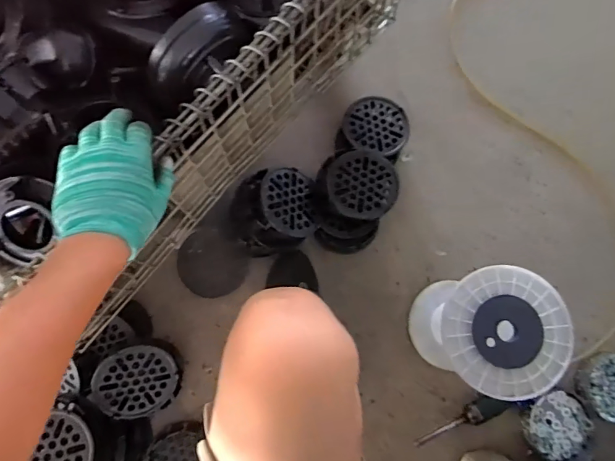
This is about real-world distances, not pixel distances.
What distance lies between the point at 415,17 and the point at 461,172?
1.304 ft

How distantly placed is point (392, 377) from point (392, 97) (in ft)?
1.910

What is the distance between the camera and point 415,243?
89.2 centimetres

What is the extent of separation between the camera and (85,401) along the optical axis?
70.1cm

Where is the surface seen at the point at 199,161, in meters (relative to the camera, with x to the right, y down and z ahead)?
(-0.141, -0.090, 0.560)

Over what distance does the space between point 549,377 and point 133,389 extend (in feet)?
2.161

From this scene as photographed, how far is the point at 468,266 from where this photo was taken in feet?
2.906

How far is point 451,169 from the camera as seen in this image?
35.69 inches

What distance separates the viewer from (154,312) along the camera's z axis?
82.6cm

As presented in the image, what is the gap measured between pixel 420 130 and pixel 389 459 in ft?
2.096

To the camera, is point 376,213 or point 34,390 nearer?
point 34,390

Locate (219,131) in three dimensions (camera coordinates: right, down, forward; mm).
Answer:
(-116, -130, 565)

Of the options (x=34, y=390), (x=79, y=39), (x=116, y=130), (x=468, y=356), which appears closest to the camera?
(x=34, y=390)

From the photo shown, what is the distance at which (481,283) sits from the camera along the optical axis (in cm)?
65.6

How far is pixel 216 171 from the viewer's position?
0.648 metres

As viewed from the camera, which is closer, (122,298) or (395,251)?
(122,298)

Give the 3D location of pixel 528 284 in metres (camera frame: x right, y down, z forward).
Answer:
(0.335, 0.082, 0.660)

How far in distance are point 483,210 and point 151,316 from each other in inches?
27.54

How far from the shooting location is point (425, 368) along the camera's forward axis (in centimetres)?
84.4

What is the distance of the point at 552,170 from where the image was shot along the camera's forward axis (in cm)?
92.7

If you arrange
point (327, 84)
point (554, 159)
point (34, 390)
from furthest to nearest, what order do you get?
point (554, 159), point (327, 84), point (34, 390)

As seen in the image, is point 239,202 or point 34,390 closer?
point 34,390

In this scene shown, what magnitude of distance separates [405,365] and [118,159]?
0.650m
